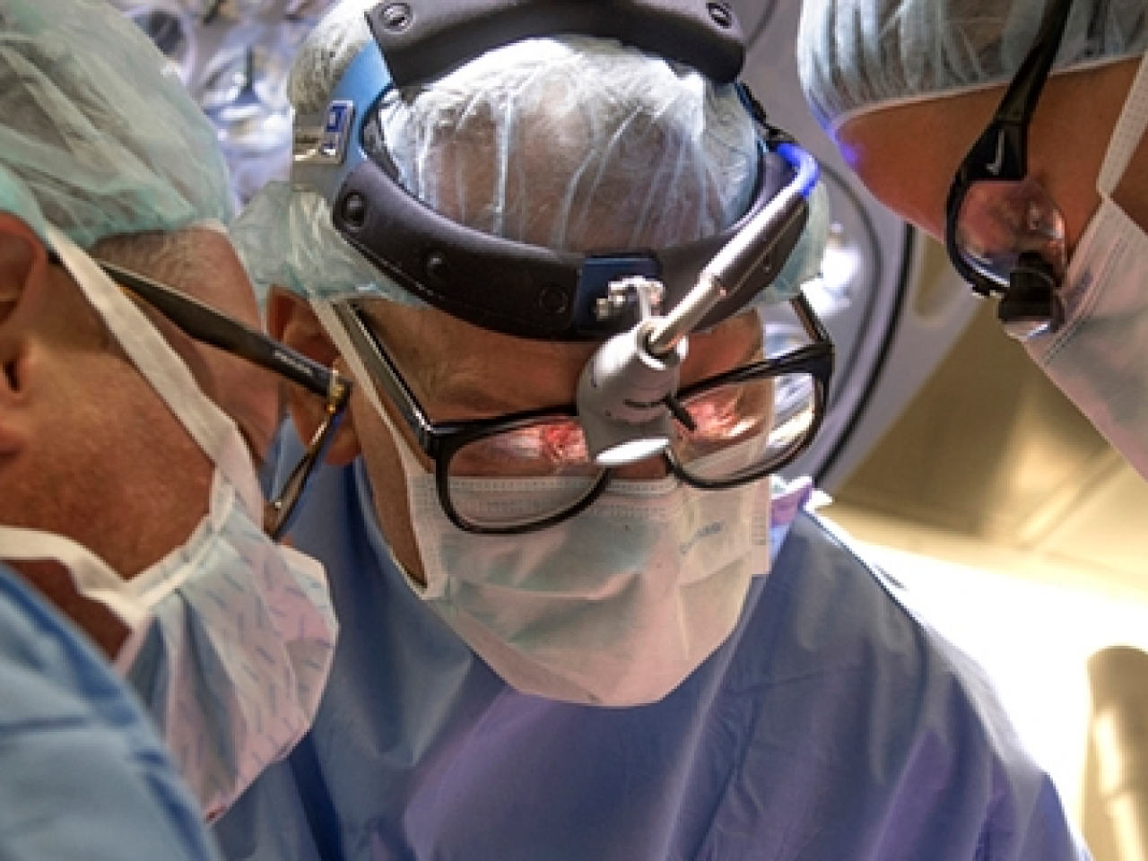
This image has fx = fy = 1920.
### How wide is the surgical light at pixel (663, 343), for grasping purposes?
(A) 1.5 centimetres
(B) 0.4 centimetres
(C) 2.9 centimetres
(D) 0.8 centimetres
C

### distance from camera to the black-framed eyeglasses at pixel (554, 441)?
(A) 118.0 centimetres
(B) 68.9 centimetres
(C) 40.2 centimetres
B

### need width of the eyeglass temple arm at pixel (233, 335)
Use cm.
0.9 centimetres.

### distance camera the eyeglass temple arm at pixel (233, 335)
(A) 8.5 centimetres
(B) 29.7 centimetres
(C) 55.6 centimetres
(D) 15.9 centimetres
C

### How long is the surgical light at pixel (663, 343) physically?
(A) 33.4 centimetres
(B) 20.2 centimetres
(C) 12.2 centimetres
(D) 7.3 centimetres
C

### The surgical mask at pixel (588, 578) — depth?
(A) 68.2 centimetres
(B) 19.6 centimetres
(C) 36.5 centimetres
A

